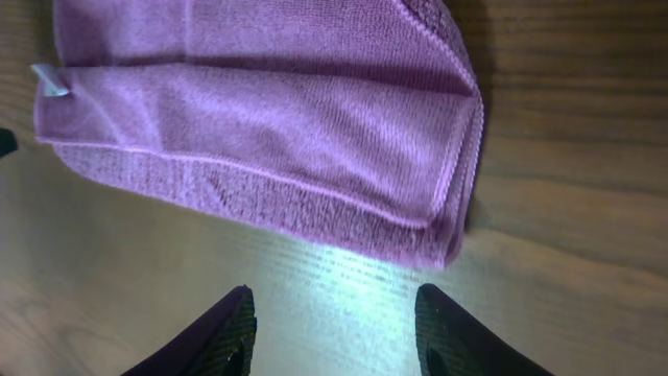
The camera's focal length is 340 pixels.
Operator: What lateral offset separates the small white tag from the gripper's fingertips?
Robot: 20.5 cm left.
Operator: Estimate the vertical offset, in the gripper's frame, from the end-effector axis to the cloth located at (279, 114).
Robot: 3.4 cm up.
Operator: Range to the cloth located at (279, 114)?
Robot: 16.8 cm.
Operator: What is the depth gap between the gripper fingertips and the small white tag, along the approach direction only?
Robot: 17.8 cm.
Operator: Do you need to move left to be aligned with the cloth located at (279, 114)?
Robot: Yes.
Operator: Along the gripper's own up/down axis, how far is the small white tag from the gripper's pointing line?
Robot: 4.6 cm up.
